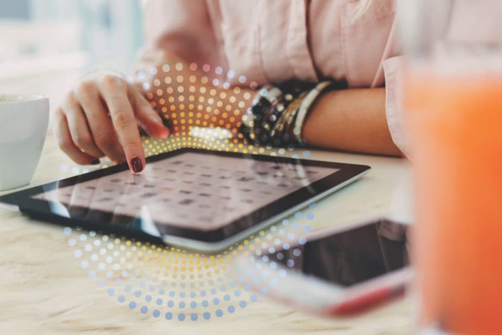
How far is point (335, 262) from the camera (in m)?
0.272
